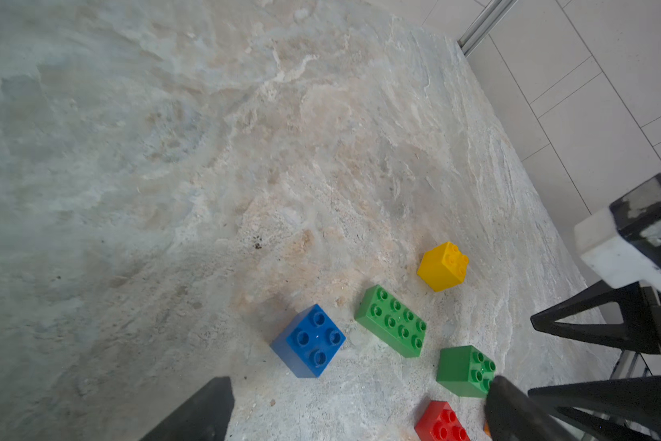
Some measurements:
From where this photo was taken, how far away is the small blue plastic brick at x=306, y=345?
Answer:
Along the camera's viewing axis, the small blue plastic brick at x=306, y=345 is 16.4 cm out.
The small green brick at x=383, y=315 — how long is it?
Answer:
Physically, the small green brick at x=383, y=315 is about 6.5 cm in length.
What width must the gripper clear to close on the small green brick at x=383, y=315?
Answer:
The small green brick at x=383, y=315 has a width of 3.4 cm.
